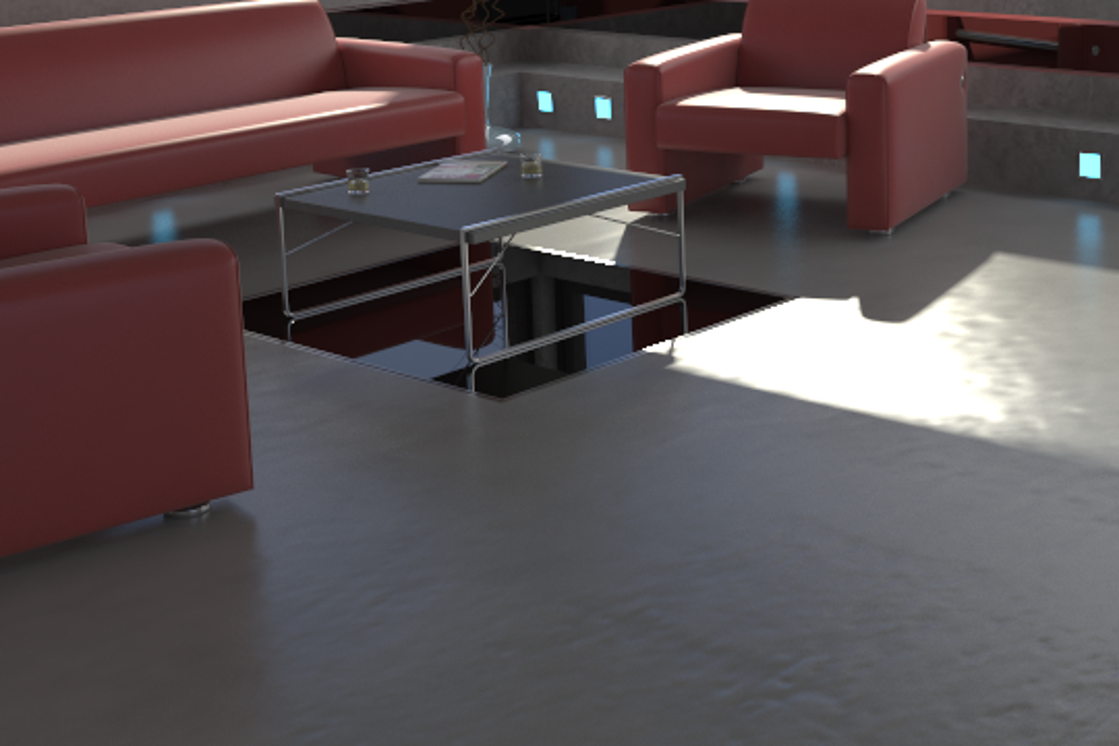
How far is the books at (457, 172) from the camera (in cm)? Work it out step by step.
Edges: (418, 180), (507, 164)
Physical size ≈ 32.2 cm
Size in the image = √((507 - 418)² + (180 - 164)²) = 90 px
Focal length ≈ 1840 px
Distance = focal length · physical size / size in the image = 1840 · 32.2 / 90 = 658.3 cm
